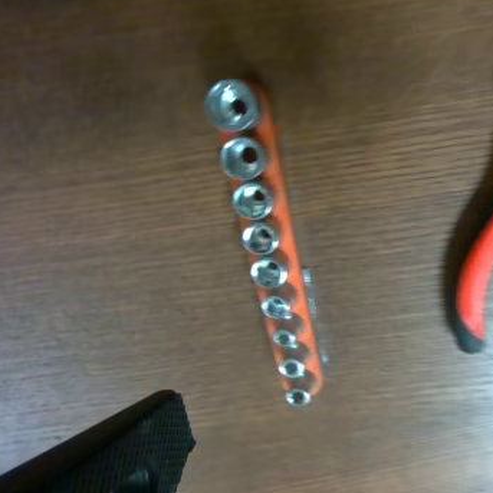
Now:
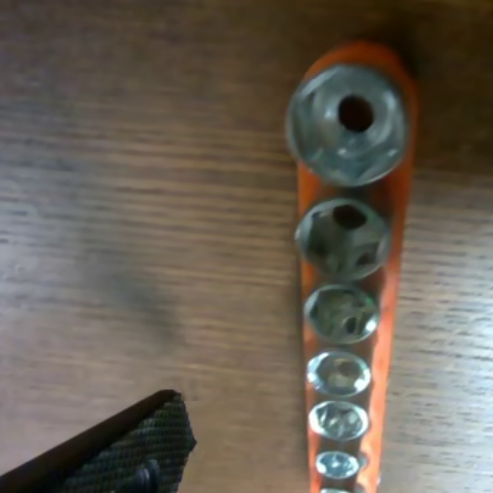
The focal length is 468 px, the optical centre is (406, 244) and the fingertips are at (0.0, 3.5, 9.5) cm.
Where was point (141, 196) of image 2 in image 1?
[150, 185]
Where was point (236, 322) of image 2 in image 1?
[211, 254]
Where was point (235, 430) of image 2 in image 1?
[223, 338]
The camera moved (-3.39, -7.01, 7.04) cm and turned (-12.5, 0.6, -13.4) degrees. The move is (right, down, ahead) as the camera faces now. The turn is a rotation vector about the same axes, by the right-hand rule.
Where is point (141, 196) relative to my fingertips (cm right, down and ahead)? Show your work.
In image 1: (150, 185)
Lens distortion: small
With the camera's turn undone = (150, 185) rotated by (12.5, -0.6, 13.4) degrees = (160, 12)
Shift in y = 12 - 196 = -184 px
Pixels from centre = 12 - 244 = -232 px
Depth = (focal length * move down - pixels from centre * move ahead) / shift = (468 * (-7.01) - (-232) * 7.04) / (-184) = (-3280.68 - (-1633.28)) / (-184) = -1647.4 / (-184) = 9.0 cm
Right of the camera = (x - centre x) * depth / focal length = (141 - 406) * 9.0 / 468 = -5.1 cm
Down from the camera = (y - centre y) * depth / focal length = (196 - 244) * 9.0 / 468 = -0.9 cm
Offset = (right, down, depth) - fingertips = (-5.1, -0.9, 9.0) - (0.0, 3.5, 9.5) = (-5.1, -4.4, -0.5) cm
Between the fingers? no
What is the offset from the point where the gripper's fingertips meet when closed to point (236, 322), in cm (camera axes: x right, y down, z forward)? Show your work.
In image 1: (211, 254)
Lens distortion: small
With the camera's turn undone = (211, 254) rotated by (12.5, -0.6, 13.4) degrees = (215, 103)
Shift in y = 103 - 322 = -219 px
Pixels from centre = 103 - 244 = -141 px
Depth = (focal length * move down - pixels from centre * move ahead) / shift = (468 * (-7.01) - (-141) * 7.04) / (-219) = (-3280.68 - (-992.64)) / (-219) = -2288.04 / (-219) = 10.4 cm
Right of the camera = (x - centre x) * depth / focal length = (236 - 406) * 10.4 / 468 = -3.8 cm
Down from the camera = (y - centre y) * depth / focal length = (322 - 244) * 10.4 / 468 = 1.7 cm
Offset = (right, down, depth) - fingertips = (-3.8, 1.7, 10.4) - (0.0, 3.5, 9.5) = (-3.8, -1.8, 0.9) cm
Between the fingers? no
